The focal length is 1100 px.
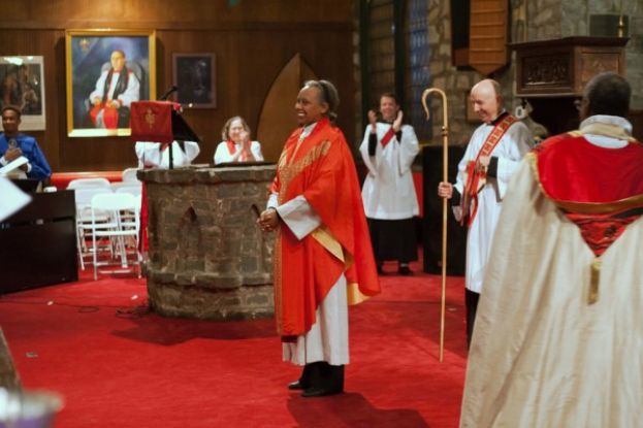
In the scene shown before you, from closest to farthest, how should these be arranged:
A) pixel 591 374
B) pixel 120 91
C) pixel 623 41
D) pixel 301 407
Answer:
pixel 591 374 < pixel 301 407 < pixel 623 41 < pixel 120 91

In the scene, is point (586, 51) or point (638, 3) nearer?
point (586, 51)

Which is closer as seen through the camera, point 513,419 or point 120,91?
point 513,419

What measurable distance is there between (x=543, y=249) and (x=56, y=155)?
455 inches

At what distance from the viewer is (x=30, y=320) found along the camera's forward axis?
8.73 metres

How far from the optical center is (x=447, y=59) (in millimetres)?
12508

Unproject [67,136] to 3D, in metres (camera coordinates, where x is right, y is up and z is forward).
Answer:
(-3.37, 1.03, 14.60)

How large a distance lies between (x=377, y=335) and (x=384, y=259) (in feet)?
9.83

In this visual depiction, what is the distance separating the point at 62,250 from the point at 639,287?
7718mm

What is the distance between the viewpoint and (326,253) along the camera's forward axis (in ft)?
19.2

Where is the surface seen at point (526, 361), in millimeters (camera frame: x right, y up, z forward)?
(729, -524, 3904)

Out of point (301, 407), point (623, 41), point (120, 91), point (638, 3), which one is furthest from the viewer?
point (120, 91)

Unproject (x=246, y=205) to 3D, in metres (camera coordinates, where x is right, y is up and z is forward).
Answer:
(-0.57, 0.06, 8.34)

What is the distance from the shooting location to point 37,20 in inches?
568

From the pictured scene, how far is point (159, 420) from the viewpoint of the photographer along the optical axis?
5625 millimetres

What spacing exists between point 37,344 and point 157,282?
129cm

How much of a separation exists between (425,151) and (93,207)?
3.51 meters

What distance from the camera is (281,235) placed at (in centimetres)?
585

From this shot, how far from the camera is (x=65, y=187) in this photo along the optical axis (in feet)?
46.9

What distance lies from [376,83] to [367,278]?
31.2 ft

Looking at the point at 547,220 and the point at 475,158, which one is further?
the point at 475,158

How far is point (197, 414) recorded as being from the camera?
18.8 feet

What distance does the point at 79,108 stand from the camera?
575 inches
